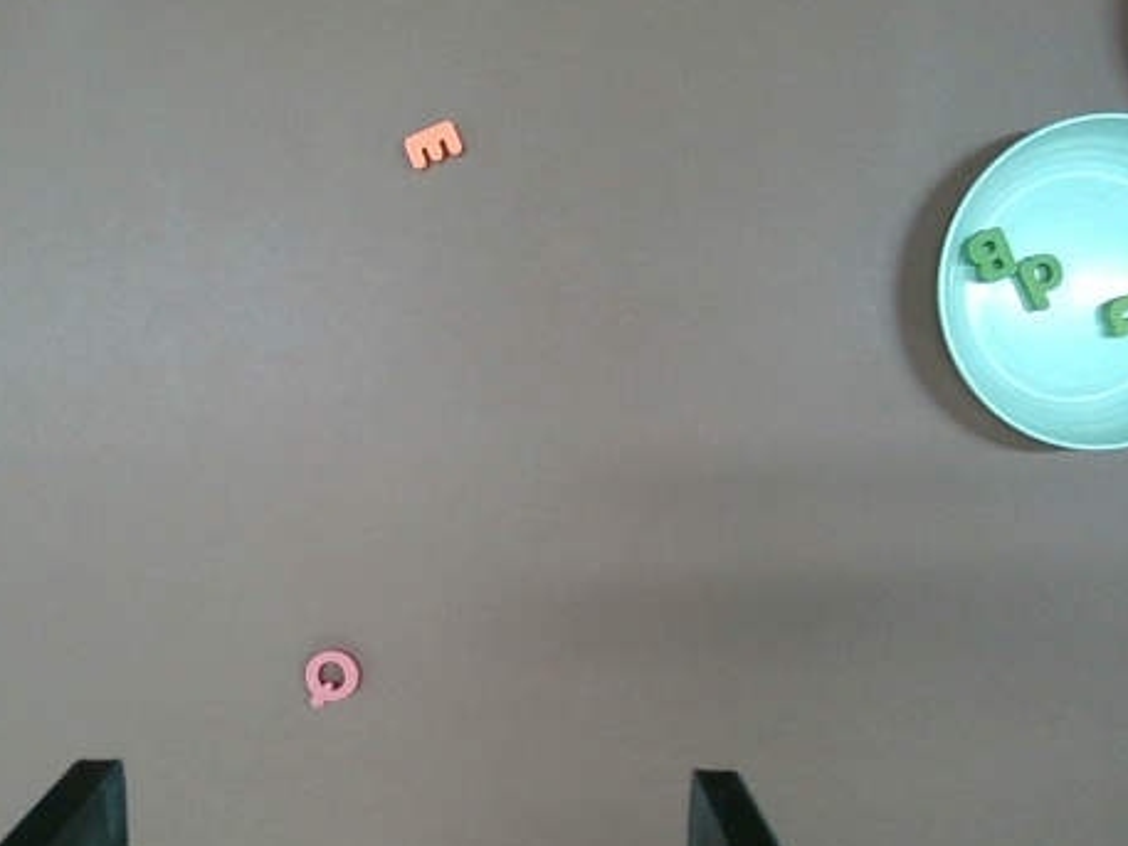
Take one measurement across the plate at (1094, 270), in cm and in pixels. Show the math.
Actual size ≈ 19.5 cm
Opposite edges: (1094, 117), (1094, 447)
Size in the image = 447 − 117 = 330 px
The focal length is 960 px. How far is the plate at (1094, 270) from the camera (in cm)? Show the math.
Distance = focal length × actual size ÷ size in the image = 960 × 19.5 ÷ 330 = 56.7 cm
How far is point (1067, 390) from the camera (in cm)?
58.5
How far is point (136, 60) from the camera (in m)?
0.575
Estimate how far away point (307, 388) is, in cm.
59.1
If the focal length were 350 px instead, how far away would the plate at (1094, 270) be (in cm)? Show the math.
Distance = focal length × actual size ÷ size in the image = 350 × 19.5 ÷ 330 = 20.7 cm
